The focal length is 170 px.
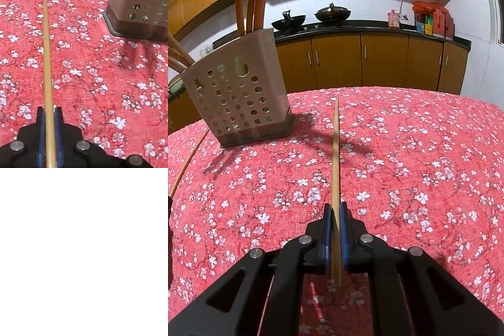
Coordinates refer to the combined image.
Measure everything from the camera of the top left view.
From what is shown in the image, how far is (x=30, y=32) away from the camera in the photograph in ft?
0.593

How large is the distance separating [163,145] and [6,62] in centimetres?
16.5

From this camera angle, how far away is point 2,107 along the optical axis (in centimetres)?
12.3

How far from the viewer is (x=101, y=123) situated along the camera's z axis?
0.135 metres

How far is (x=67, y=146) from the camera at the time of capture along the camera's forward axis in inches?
3.30

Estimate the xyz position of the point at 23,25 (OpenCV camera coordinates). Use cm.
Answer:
(-7.0, -7.0, 18.6)

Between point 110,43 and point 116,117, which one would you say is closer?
point 116,117

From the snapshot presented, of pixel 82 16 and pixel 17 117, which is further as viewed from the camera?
pixel 82 16

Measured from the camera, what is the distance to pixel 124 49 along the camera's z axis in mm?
194

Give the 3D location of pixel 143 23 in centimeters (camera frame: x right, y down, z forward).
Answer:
(7.8, -7.4, 19.8)

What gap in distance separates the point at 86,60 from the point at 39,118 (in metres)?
0.087

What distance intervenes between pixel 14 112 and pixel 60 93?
41 mm

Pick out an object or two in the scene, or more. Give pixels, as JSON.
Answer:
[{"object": "wooden chopstick", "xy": [47, 57]}]

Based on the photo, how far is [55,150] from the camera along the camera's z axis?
0.292 feet

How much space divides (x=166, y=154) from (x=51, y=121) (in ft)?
0.343

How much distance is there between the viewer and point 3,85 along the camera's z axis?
135 mm

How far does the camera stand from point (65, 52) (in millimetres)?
172

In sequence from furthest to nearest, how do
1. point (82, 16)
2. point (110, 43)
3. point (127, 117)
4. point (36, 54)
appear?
point (82, 16), point (110, 43), point (36, 54), point (127, 117)
